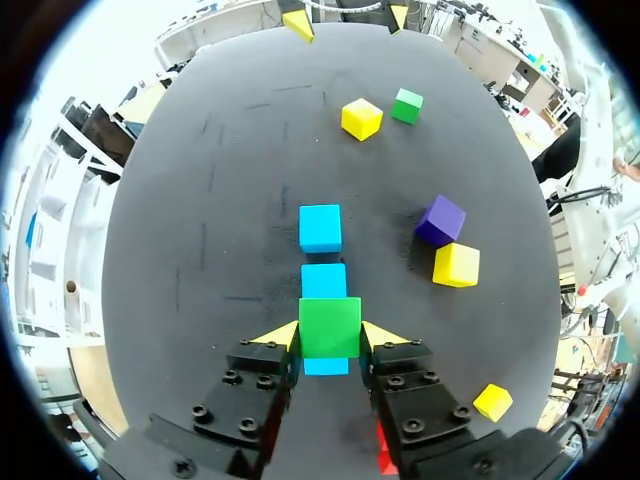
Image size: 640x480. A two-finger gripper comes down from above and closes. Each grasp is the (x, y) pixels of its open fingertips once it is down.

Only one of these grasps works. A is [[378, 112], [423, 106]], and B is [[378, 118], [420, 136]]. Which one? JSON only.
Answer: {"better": "A", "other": "misses"}

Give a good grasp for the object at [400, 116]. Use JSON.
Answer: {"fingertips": [[385, 103], [424, 119]]}

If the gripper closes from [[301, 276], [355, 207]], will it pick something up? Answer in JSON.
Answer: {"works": true}

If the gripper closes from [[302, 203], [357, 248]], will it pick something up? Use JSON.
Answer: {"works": true}

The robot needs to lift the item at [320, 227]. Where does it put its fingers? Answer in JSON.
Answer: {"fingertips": [[289, 235], [352, 233]]}

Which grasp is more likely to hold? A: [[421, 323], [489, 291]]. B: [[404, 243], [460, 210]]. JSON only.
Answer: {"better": "B", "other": "misses"}

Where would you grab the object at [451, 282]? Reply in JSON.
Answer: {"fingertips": [[423, 254], [460, 239]]}

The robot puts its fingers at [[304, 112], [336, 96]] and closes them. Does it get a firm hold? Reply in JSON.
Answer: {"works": false, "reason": "misses"}

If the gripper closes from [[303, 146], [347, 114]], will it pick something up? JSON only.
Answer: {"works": false, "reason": "finger_hits_object"}

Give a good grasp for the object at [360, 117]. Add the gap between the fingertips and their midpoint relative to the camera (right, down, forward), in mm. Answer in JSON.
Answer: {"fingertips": [[332, 139], [385, 113]], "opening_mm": 79, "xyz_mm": [34, -130, 202]}

